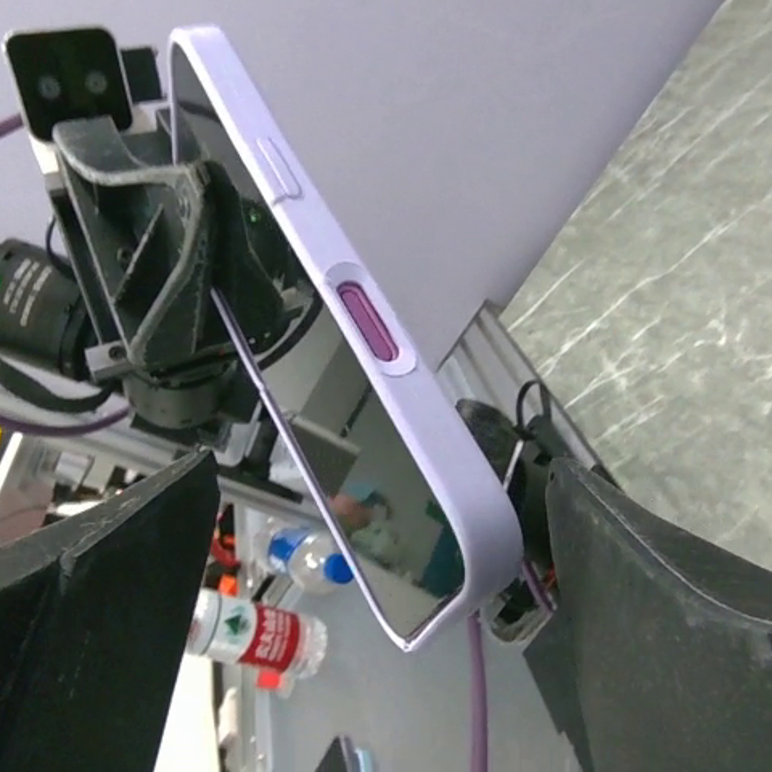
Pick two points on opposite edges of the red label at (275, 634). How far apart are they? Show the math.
True span ≈ 5.8 cm
Endpoints: (263, 667), (284, 611)
Apparent span = √((284 − 263)² + (667 − 611)²) = 60 px
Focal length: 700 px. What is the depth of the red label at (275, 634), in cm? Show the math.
Depth = focal length × true span / apparent span = 700 × 5.8 / 60 = 67.7 cm
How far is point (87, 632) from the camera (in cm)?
9.1
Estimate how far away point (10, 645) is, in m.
0.074
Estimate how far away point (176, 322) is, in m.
0.217
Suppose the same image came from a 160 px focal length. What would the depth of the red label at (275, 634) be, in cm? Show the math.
Depth = focal length × true span / apparent span = 160 × 5.8 / 60 = 15.5 cm
